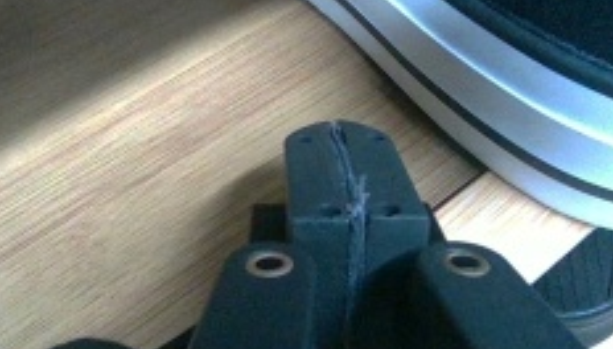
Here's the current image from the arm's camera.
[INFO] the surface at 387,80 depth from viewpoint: 13 centimeters
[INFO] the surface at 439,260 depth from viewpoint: 7 centimeters
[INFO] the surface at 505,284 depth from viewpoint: 7 centimeters
